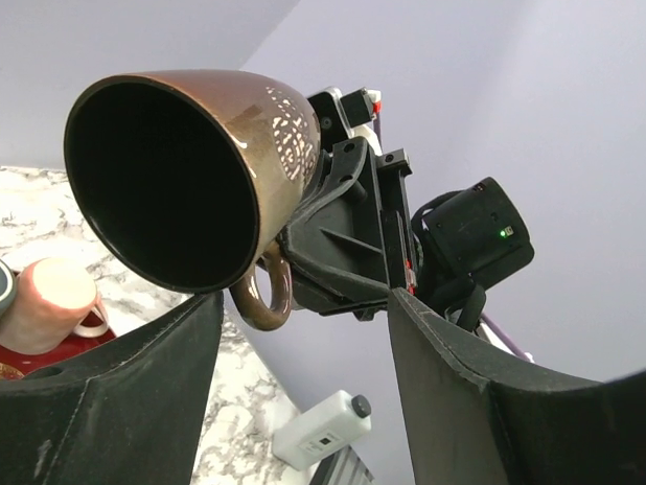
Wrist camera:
Question: For this image, determine the depth of the brown mug at pixel (162, 179). Measure in m.
Answer: ~0.148m

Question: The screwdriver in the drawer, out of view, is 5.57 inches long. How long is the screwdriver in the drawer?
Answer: 5.57 inches

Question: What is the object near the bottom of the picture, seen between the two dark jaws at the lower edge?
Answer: A white bottle with a black cap

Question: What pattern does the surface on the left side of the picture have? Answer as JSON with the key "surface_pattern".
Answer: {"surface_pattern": "white and grey marble"}

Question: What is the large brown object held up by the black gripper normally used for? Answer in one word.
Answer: Drinking

